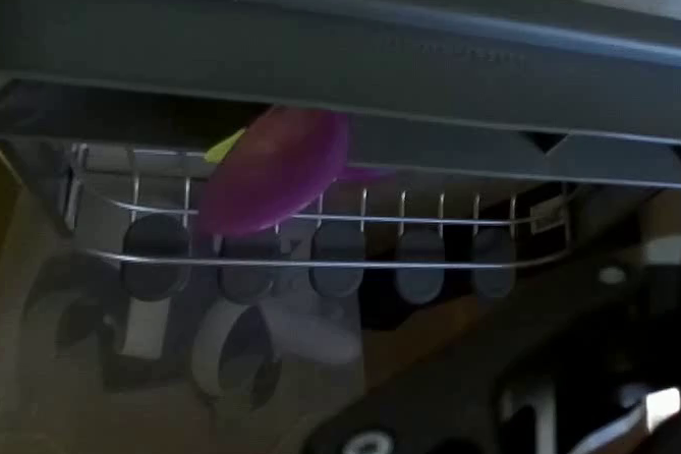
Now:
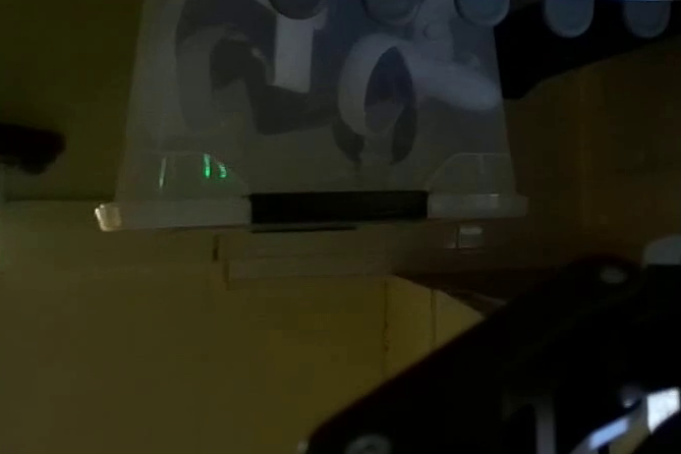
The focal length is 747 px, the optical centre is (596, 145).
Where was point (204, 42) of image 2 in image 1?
[53, 313]
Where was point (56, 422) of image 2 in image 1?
out of view
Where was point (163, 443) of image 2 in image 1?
out of view
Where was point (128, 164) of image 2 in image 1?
out of view
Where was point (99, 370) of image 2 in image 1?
out of view
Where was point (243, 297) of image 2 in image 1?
out of view
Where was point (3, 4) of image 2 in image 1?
out of view
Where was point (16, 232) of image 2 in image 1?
out of view
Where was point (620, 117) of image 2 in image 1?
hidden
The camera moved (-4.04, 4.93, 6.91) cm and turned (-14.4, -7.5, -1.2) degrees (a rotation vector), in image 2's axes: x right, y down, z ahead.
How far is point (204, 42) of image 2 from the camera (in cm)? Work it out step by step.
Same point in image 1: (53, 313)
Lens distortion: small
With the camera's turn undone = (53, 313) rotated by (14.4, 7.5, 1.2) degrees = (198, 107)
Disparity in y = 107 - 42 = 65 px
Pixels from centre = 107 - 145 = -38 px
Depth = (focal length * move down - pixels from centre * move ahead) / disparity = (747 * 4.93 - (-38) * 6.91) / 65 = (3682.71 - (-262.58)) / 65 = 3945.29 / 65 = 60.7 cm
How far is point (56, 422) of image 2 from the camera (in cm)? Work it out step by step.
Same point in image 1: out of view, so can't triangulate
Depth ≈ 101.2 cm
